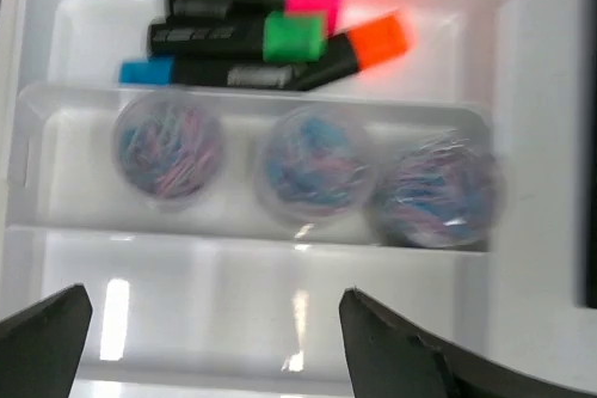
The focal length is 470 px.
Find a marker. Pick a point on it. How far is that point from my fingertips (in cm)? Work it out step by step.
Where the fingertips would meet: pixel (213, 299), depth: about 14.9 cm
Marker: pixel (274, 37), depth: about 27.5 cm
Ahead = object depth - fingertip depth = 27.5 - 14.9 = 12.6 cm
Right of the fingertips: about 3.0 cm
Down from the fingertips: about -14.0 cm
Total distance = sqrt(ahead^2 + right^2 + down^2) = sqrt(12.6^2 + 3.0^2 + (-14.0)^2) = 19.1 cm
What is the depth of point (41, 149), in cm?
29.2
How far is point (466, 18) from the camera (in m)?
0.292
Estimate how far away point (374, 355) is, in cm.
11.6
